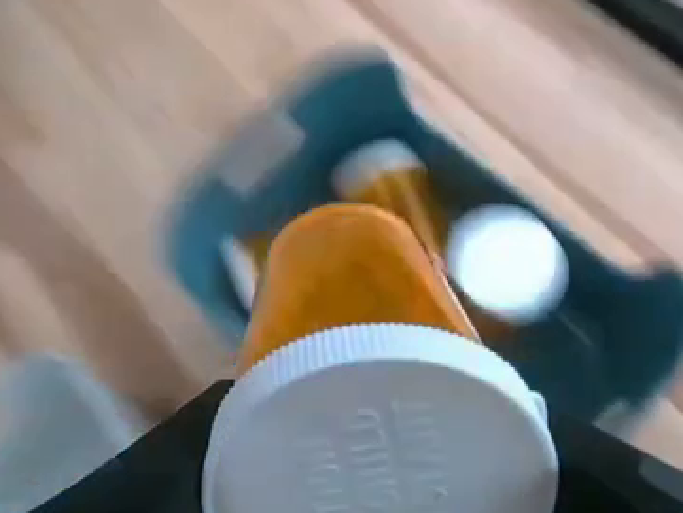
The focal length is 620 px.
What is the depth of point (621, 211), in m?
0.328
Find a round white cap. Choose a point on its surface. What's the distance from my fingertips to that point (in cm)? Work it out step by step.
Where the fingertips would meet: at (372, 405), depth ≈ 10.9 cm
Round white cap: at (383, 158), depth ≈ 31.6 cm
Ahead = object depth - fingertip depth = 31.6 - 10.9 = 20.7 cm
Right of the fingertips ≈ 2.5 cm
Down from the fingertips ≈ -9.1 cm
Total distance = √(ahead² + right² + down²) = √(20.7² + 2.5² + (-9.1)²) = 22.7 cm
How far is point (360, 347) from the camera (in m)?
0.070
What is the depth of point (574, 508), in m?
0.073
